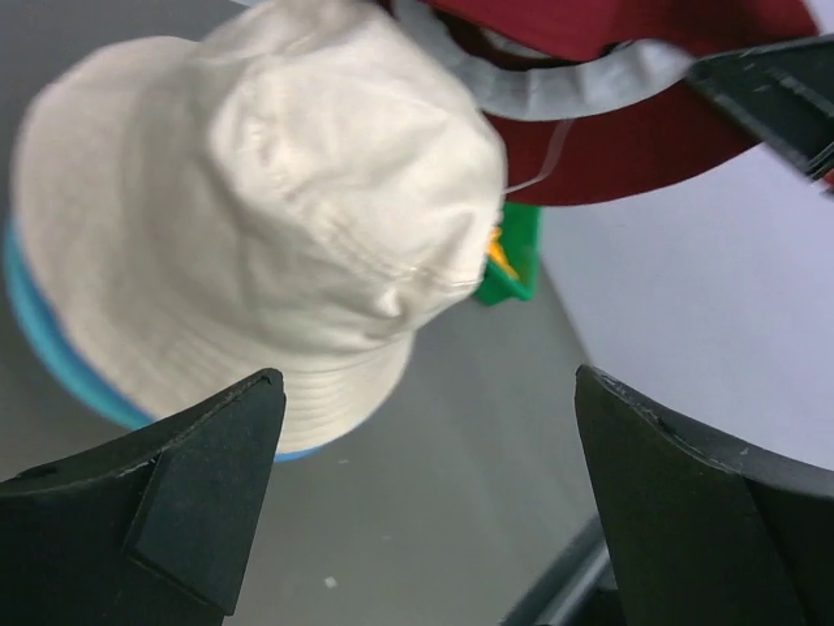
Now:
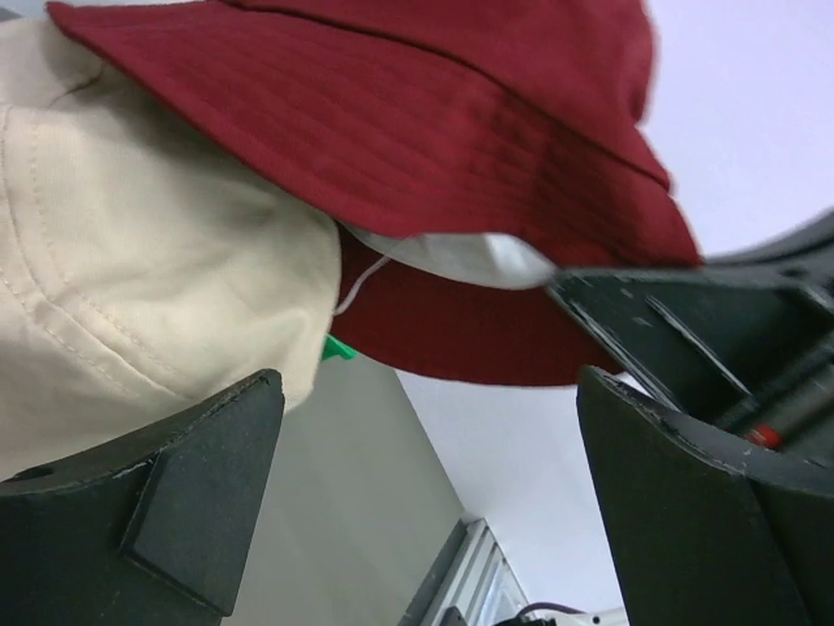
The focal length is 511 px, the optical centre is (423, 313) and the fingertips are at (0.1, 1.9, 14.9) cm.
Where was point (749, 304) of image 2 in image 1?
out of view
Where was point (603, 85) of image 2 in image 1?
out of view
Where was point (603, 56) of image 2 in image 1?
out of view
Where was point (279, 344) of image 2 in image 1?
[451, 235]
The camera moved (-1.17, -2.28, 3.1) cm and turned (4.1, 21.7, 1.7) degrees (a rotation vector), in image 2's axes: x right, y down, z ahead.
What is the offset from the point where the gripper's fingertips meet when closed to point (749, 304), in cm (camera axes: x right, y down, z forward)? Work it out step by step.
In image 1: out of view, so can't triangulate
Estimated depth: about 18.1 cm
Right of the camera: about 11.7 cm
Down from the camera: about -0.3 cm
Offset = (right, down, depth) - fingertips = (11.7, -0.3, 18.1) - (0.1, 1.9, 14.9) = (11.6, -2.2, 3.2) cm
If I closed now, would that point be between the fingertips? no
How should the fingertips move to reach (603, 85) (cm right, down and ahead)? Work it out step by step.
In image 1: out of view, so can't triangulate
Estimated depth: about 16.7 cm
Right of the camera = (x - centre x) * depth / focal length = (603 - 423) * 16.7 / 511 = 5.9 cm
Down from the camera = (y - centre y) * depth / focal length = (85 - 313) * 16.7 / 511 = -7.5 cm
Offset = (right, down, depth) - fingertips = (5.9, -7.5, 16.7) - (0.1, 1.9, 14.9) = (5.8, -9.4, 1.8) cm
If I closed now, would that point be between the fingertips? no
